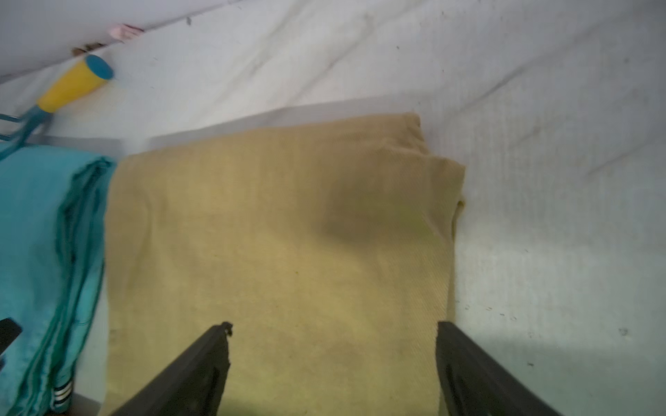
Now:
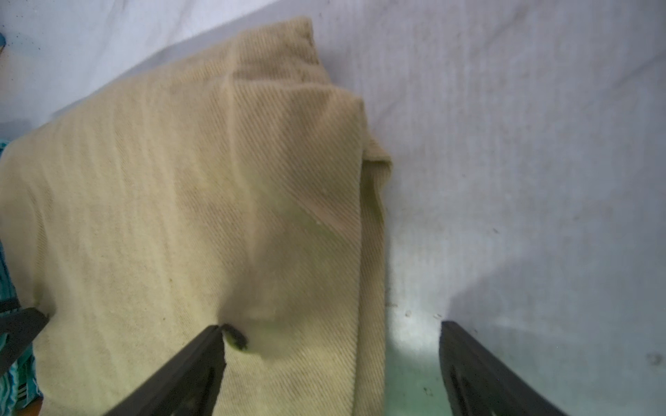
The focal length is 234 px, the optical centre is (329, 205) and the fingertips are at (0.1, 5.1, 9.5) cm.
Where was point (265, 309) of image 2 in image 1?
[385, 293]
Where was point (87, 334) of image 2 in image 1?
[181, 325]
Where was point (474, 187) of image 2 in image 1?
[512, 223]
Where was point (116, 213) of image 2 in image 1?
[239, 222]
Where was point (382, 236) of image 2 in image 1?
[453, 250]
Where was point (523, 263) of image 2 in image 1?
[543, 271]
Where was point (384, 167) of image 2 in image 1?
[458, 205]
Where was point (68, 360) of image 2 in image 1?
[146, 353]
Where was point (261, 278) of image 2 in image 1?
[388, 270]
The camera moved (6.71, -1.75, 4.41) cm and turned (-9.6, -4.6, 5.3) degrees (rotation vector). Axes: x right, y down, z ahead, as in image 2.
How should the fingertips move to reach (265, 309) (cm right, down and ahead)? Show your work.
Match in image 1: (385, 293)
Lens distortion: small
Without the rotation = (385, 293) rotated by (9.6, 4.6, -5.3) degrees = (408, 246)
Parallax in x = 408 − 265 = 143 px
Pixels from centre = 408 − 329 = 79 px
Depth = (focal length × move right − pixels from centre × move ahead) / parallax = (234 × 6.71 − 79 × 4.41) / 143 = (1570.14 − 348.39) / 143 = 1221.75 / 143 = 8.5 cm
Right of the camera ≈ -2.3 cm
Down from the camera ≈ 3.5 cm
Offset = (right, down, depth) − fingertips = (-2.3, 3.5, 8.5) − (0.1, 5.1, 9.5) = (-2.4, -1.6, -1.0) cm
If I closed now, would that point be between the fingertips? maybe
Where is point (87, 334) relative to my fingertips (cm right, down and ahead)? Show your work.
Match in image 1: (181, 325)
Lens distortion: small
Without the rotation = (181, 325) rotated by (9.6, 4.6, -5.3) degrees = (224, 286)
Parallax in x = 224 − 87 = 137 px
Pixels from centre = 224 − 329 = -105 px
Depth = (focal length × move right − pixels from centre × move ahead) / parallax = (234 × 6.71 − (-105) × 4.41) / 137 = (1570.14 − (-463.05)) / 137 = 2033.19 / 137 = 14.8 cm
Right of the camera ≈ -15.4 cm
Down from the camera ≈ 7.7 cm
Offset = (right, down, depth) − fingertips = (-15.4, 7.7, 14.8) − (0.1, 5.1, 9.5) = (-15.5, 2.6, 5.3) cm
If I closed now, would that point be between the fingertips? no
